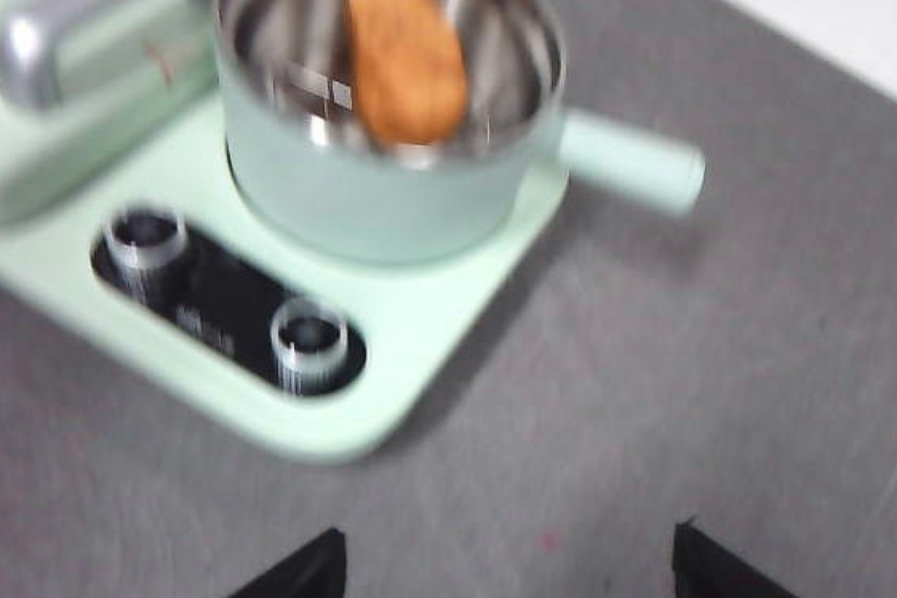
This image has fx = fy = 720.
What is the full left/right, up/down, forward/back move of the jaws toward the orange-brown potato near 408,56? 4.5 cm to the left, 8.9 cm up and 24.8 cm forward from the fingertips.
